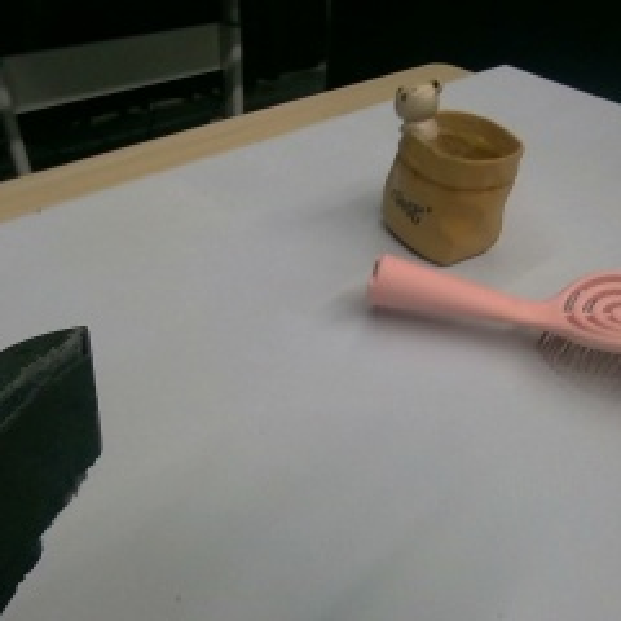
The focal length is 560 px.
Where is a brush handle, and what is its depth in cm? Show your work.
Location: (415, 288)
Endpoints: (374, 278), (545, 329)
Size in pixels = √((545 − 374)² + (329 − 278)²) = 178 px
True size ≈ 9.9 cm
Distance = focal length × true size / size in pixels = 560 × 9.9 / 178 = 31.1 cm
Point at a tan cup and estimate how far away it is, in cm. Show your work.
Location: (456, 172)
Endpoints: (392, 170), (504, 202)
Size in pixels = √((504 − 392)² + (202 − 170)²) = 116 px
True size ≈ 7.5 cm
Distance = focal length × true size / size in pixels = 560 × 7.5 / 116 = 36.2 cm
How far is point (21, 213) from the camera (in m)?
0.437
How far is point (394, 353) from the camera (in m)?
0.318
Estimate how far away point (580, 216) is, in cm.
44.8
